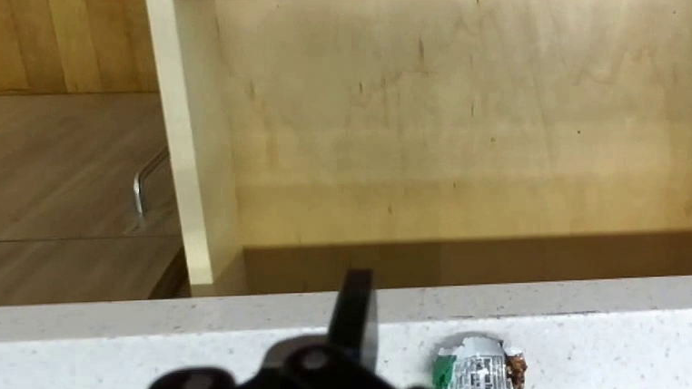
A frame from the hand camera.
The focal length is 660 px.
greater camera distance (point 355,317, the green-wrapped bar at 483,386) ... the green-wrapped bar at 483,386
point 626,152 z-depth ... 44.3 cm
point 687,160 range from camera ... 44.3 cm
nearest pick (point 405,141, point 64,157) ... point 405,141
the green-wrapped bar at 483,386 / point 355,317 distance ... 19.9 cm
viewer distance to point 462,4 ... 41.6 cm
